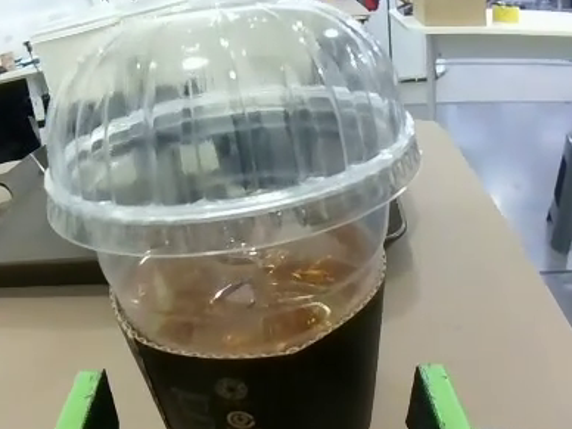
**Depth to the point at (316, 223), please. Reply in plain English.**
From the viewpoint of this photo, the point at (316, 223) is 9.6 cm away.

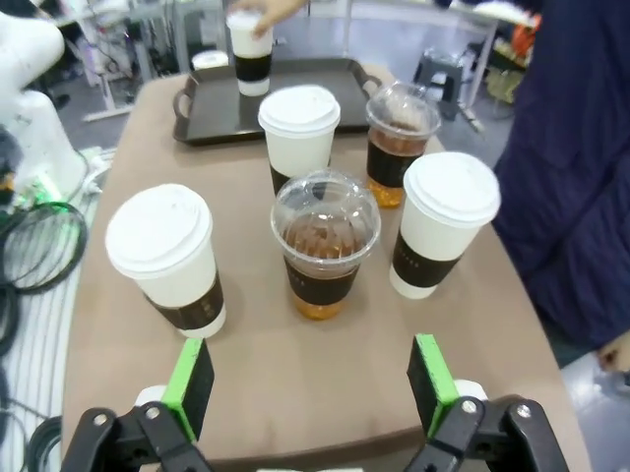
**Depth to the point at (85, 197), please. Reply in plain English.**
From the viewpoint of this photo, the point at (85, 197) is 68.3 cm away.

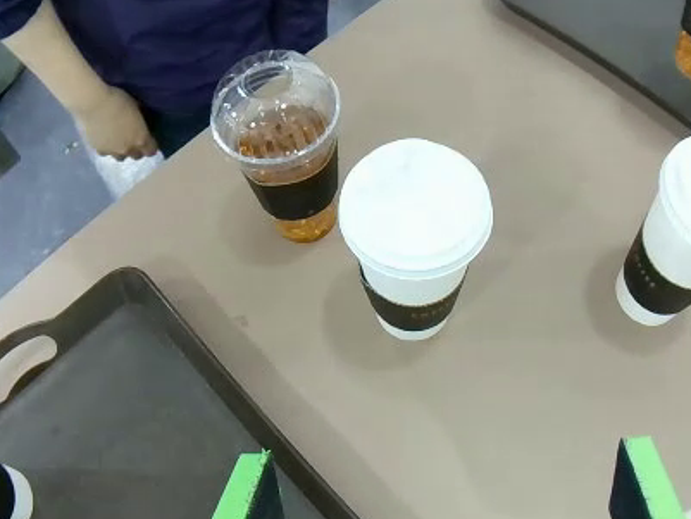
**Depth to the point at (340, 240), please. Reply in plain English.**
From the viewpoint of this photo, the point at (340, 240) is 53.9 cm away.

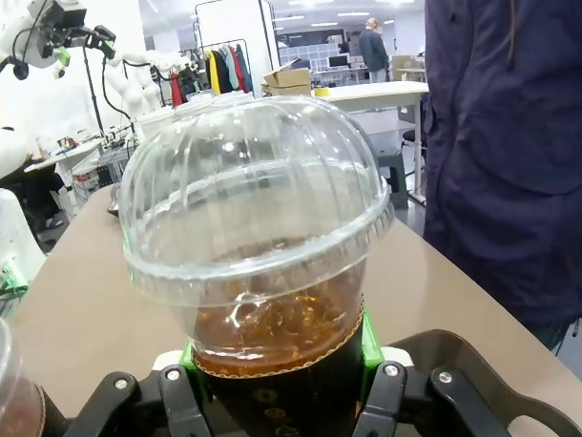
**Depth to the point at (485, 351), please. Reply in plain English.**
From the viewpoint of this photo, the point at (485, 351) is 24.9 cm away.

